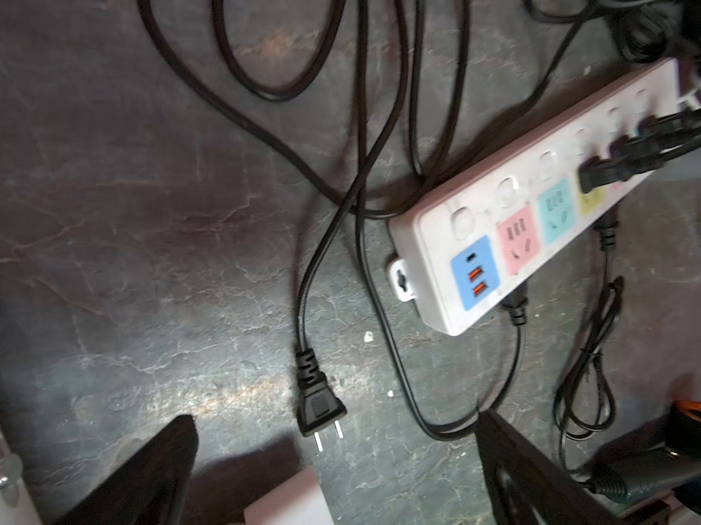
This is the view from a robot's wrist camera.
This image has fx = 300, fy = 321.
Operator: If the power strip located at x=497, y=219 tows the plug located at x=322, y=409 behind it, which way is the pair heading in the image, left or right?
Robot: right
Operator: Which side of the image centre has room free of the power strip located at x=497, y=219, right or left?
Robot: left
